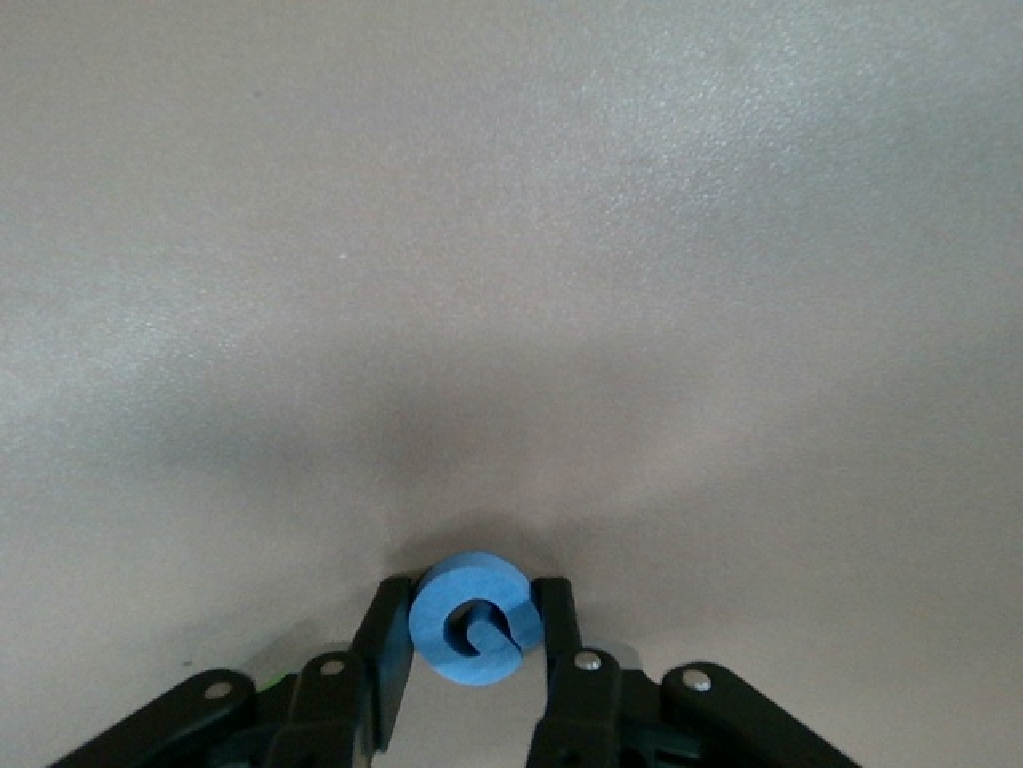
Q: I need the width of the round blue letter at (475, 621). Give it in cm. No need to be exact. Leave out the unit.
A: 3
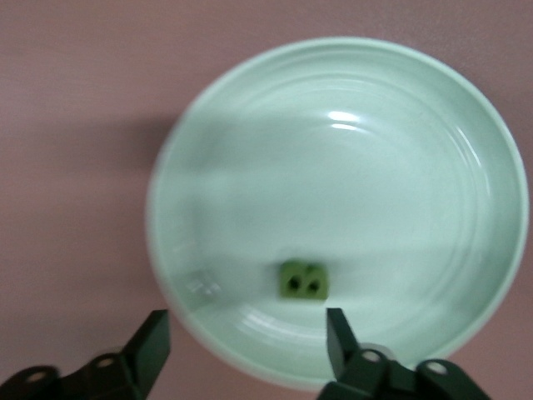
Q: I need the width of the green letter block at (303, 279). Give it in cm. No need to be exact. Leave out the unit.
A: 3
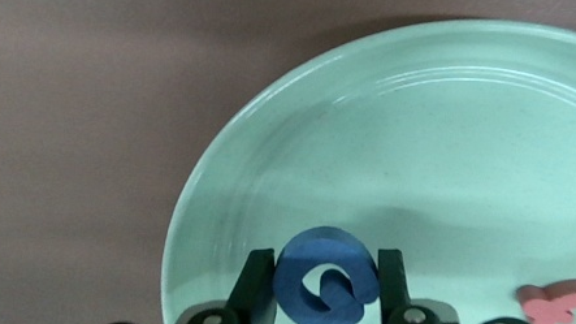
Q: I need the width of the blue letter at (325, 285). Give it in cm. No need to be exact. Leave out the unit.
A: 3
